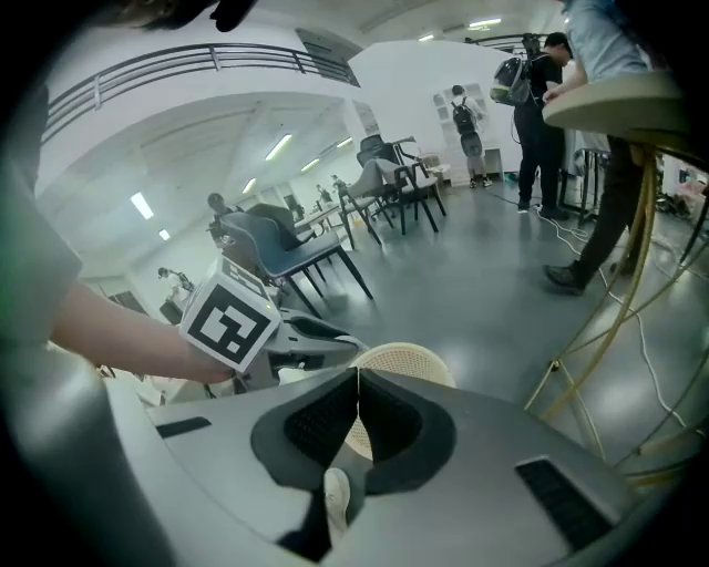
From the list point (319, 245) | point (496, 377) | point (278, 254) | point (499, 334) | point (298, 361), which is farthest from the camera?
point (278, 254)

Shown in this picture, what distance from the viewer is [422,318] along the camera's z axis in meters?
0.809

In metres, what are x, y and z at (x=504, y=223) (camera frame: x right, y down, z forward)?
(1.312, -0.564, 1.174)

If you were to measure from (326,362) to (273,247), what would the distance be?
1.100 metres

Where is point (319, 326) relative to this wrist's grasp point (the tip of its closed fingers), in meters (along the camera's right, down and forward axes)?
(-0.049, 0.005, 0.129)

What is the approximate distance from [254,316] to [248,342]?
0.022 m

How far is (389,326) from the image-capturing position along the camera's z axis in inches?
33.81

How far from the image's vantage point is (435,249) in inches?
49.71

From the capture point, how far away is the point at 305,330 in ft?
0.739

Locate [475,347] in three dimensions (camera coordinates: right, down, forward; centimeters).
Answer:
(47.5, 24.8, 57.7)

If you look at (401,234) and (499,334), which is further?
(401,234)

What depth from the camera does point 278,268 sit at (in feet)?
2.925

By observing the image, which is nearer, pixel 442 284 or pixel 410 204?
pixel 442 284

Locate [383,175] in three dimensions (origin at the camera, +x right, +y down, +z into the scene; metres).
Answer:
(0.245, -1.063, 1.438)

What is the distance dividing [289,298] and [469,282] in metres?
1.512

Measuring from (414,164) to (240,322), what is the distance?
2.092 metres

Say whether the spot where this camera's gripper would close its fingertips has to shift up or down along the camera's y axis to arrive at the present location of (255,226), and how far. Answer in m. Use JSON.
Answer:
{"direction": "up", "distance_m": 0.440}

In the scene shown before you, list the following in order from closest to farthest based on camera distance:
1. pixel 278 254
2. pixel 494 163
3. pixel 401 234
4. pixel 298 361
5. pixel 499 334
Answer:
pixel 298 361
pixel 499 334
pixel 278 254
pixel 401 234
pixel 494 163

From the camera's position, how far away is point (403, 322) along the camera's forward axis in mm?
836

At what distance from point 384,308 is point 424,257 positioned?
56.1 centimetres

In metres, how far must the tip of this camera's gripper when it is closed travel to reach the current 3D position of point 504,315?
0.846

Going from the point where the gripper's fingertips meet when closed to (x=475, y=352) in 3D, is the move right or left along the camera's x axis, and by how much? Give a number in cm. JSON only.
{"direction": "right", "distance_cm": 47.2}

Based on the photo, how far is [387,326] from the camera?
0.864 m

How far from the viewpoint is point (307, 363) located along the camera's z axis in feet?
0.553

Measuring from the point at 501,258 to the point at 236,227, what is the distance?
4.945ft

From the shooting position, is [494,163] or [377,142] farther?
[494,163]

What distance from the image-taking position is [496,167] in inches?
95.70
